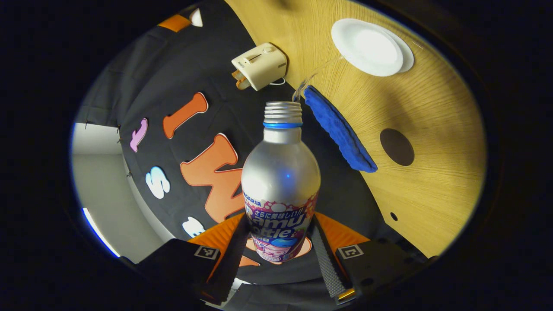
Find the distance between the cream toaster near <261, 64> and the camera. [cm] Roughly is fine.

34 cm

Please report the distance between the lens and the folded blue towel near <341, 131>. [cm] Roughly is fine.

37 cm

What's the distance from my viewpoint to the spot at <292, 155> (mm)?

92 mm

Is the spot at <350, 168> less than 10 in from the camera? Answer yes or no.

No

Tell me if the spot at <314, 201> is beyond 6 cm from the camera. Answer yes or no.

Yes

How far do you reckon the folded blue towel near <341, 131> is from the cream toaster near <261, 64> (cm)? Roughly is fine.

34 cm

